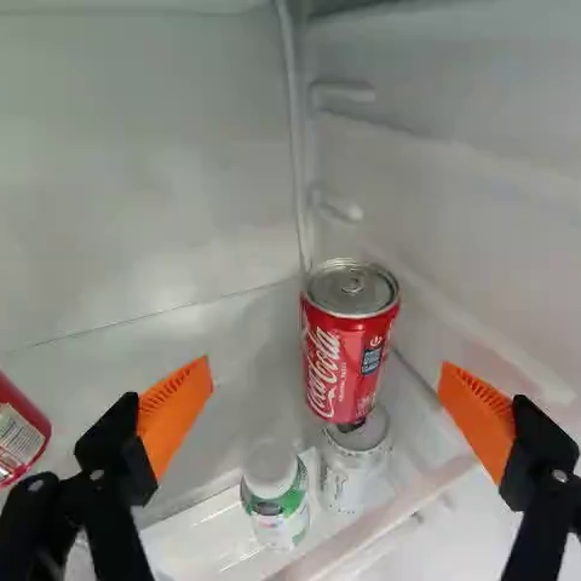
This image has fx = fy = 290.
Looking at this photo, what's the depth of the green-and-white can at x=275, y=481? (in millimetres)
210 millimetres from the camera.
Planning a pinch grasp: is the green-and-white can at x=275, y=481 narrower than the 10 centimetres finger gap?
Yes
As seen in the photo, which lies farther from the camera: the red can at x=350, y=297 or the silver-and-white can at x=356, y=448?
The silver-and-white can lies farther out.
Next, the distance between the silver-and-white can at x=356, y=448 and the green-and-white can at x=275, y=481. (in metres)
About 0.064 metres.
